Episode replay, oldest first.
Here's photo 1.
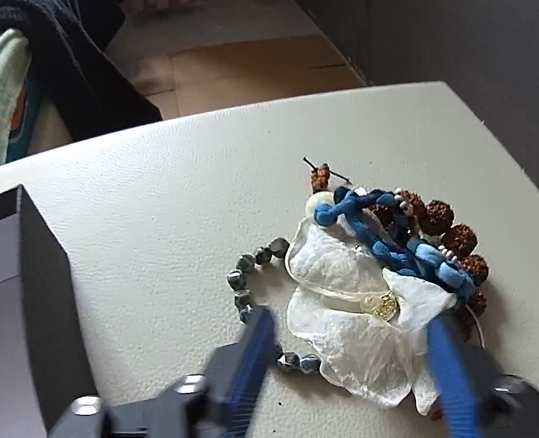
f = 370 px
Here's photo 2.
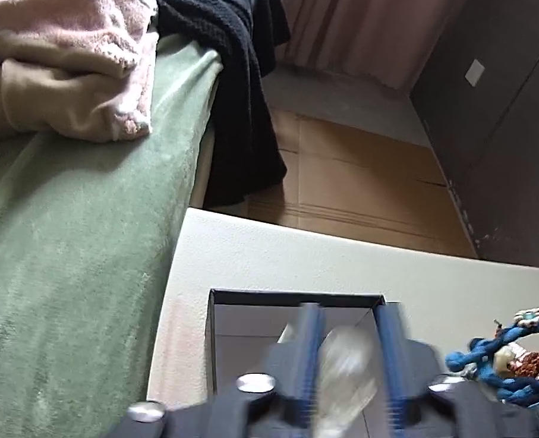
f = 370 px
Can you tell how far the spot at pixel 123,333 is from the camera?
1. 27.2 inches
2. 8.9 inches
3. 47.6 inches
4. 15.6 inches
2. 8.9 inches

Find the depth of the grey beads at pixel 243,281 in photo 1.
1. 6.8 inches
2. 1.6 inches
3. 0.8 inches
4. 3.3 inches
1. 6.8 inches

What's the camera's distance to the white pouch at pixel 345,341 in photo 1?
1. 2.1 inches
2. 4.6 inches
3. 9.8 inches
2. 4.6 inches

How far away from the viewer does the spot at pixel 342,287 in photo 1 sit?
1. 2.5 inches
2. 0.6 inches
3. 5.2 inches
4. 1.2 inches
3. 5.2 inches

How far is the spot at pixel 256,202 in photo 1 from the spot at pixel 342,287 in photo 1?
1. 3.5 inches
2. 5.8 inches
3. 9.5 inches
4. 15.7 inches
1. 3.5 inches

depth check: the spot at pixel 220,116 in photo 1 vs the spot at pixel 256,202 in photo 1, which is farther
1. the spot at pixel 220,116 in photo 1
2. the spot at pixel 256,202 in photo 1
1. the spot at pixel 220,116 in photo 1

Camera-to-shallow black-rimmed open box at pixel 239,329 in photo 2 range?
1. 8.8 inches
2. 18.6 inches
1. 8.8 inches

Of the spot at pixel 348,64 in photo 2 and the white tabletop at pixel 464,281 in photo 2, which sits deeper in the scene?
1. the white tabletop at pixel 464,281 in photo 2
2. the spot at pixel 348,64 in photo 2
2. the spot at pixel 348,64 in photo 2

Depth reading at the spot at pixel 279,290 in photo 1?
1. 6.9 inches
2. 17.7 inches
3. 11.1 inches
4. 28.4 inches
1. 6.9 inches

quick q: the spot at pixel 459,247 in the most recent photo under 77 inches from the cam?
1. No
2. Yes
2. Yes

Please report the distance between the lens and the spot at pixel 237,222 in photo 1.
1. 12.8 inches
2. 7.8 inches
2. 7.8 inches

